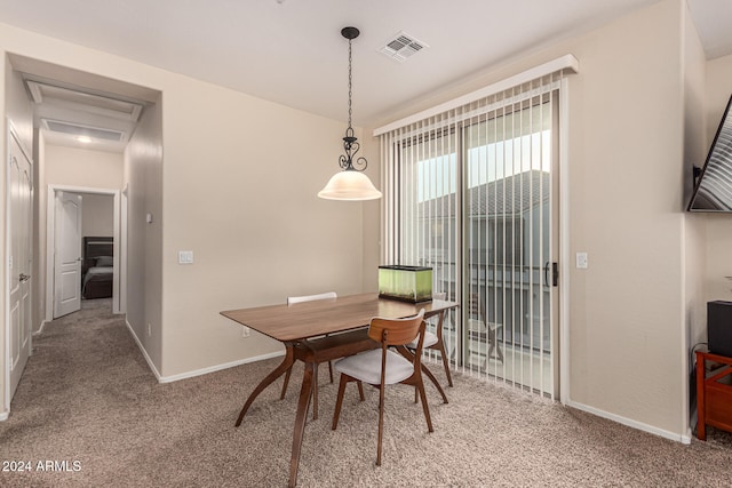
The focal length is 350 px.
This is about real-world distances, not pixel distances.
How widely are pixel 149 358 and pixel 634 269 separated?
14.1 feet

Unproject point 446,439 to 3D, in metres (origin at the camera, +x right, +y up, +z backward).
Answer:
(0.51, -1.23, -2.17)

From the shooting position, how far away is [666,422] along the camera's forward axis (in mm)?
2148

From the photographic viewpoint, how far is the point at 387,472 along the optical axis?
1864mm

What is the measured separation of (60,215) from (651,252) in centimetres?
767

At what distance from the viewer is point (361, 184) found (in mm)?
2449

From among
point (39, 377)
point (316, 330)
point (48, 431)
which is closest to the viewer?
point (316, 330)

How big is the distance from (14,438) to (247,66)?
309cm

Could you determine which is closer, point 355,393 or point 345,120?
point 355,393

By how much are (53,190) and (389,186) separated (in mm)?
5144

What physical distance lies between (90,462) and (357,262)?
10.1 ft

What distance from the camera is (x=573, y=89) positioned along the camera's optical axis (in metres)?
2.55

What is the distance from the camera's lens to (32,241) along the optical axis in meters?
3.87

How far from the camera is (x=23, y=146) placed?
3072mm

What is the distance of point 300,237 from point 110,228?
6827 mm

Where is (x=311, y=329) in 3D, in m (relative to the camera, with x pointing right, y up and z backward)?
(-0.30, -0.47, -1.92)

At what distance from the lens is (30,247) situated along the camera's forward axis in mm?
3572

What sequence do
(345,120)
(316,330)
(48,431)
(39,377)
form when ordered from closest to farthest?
(316,330) < (48,431) < (39,377) < (345,120)

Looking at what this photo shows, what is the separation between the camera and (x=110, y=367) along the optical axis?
11.2 feet

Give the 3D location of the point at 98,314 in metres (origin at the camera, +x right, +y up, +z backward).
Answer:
(-4.44, -1.18, -5.76)

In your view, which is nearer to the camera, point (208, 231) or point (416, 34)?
point (416, 34)

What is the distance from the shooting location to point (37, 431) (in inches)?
88.4

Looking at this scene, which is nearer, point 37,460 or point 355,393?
point 37,460
